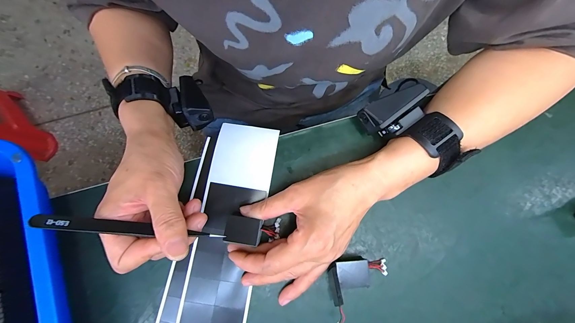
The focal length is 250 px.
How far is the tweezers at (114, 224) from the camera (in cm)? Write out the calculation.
Opposite edges: (29, 220), (225, 235)
Actual span parallel to the image plane ≈ 15.5 cm
Span in the image = √((225 - 29)² + (235 - 220)²) = 197 px
Distance from the camera = focal length · actual span / span in the image = 250 · 15.5 / 197 = 19.7 cm
